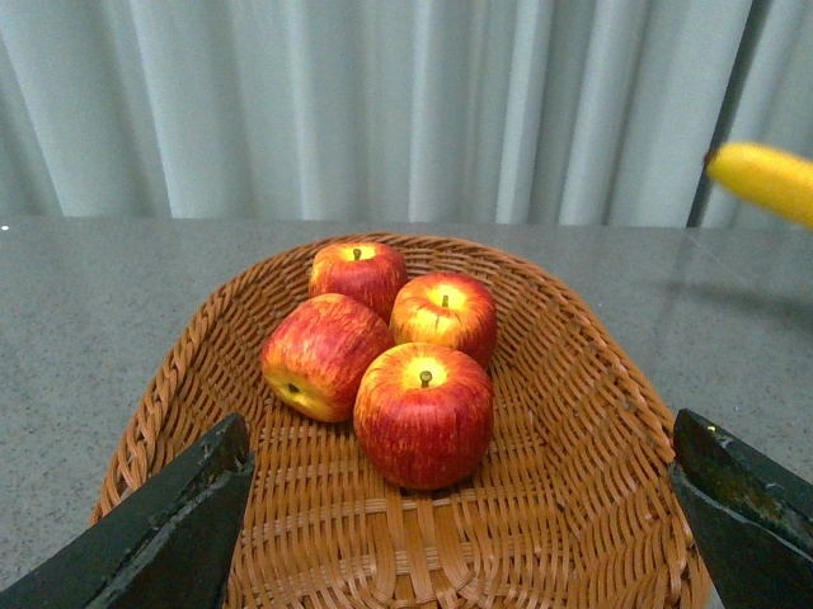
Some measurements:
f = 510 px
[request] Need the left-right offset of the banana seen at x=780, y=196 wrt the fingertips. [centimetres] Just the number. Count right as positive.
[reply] 24.9
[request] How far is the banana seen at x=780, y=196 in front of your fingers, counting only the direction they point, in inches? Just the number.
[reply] 10.3
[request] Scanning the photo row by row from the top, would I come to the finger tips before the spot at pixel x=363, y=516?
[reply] yes
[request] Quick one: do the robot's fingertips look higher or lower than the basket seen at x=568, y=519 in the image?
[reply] higher
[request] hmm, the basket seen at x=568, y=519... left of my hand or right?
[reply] right
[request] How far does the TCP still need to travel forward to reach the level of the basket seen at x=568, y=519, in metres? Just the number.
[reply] 0.078
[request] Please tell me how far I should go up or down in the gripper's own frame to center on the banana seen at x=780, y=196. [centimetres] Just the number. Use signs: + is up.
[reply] -3.7
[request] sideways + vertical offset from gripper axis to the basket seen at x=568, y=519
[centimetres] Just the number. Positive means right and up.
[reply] (6.7, -13.7)
